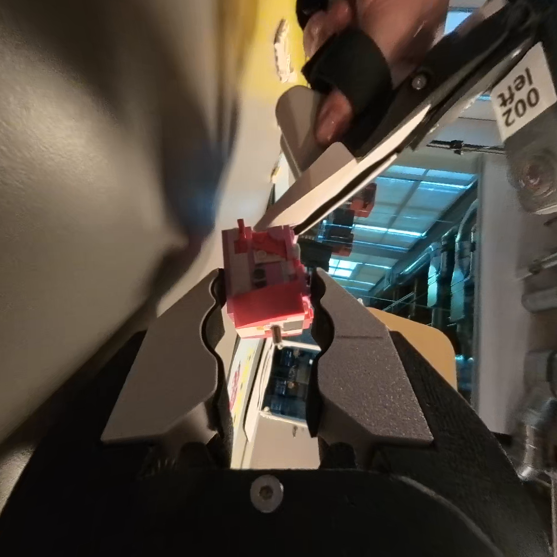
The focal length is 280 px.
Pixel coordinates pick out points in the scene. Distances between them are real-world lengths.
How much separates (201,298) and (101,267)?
0.037m

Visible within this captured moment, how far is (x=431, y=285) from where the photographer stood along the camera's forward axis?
4.739 m

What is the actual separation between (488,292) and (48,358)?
353.4cm

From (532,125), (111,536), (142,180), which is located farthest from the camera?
(532,125)

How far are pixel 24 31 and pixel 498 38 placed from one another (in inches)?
6.39

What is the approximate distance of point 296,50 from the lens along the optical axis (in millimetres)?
314

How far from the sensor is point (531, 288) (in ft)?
9.348

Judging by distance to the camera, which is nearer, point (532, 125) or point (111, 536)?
point (111, 536)

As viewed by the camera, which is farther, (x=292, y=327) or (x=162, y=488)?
(x=292, y=327)

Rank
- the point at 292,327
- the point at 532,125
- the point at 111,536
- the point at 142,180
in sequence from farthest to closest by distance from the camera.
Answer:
the point at 532,125 → the point at 292,327 → the point at 142,180 → the point at 111,536

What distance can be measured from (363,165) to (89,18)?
119 millimetres

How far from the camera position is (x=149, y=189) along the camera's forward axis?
98mm

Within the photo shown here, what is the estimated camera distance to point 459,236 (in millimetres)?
4005

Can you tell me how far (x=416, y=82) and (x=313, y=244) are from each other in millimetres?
4117

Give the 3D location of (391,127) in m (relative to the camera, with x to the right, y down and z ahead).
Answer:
(0.049, -0.066, 0.132)

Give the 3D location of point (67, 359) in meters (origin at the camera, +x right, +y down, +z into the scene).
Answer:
(-0.057, 0.022, 0.073)

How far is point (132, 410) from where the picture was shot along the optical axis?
0.214 ft

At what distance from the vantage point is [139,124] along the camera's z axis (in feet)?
0.292

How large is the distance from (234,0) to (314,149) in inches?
3.03

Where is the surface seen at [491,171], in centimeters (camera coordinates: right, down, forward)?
(233.9, -117.0, 331.2)

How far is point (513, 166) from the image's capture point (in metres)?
0.176

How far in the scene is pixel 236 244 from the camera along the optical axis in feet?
0.470

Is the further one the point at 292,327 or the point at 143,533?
the point at 292,327
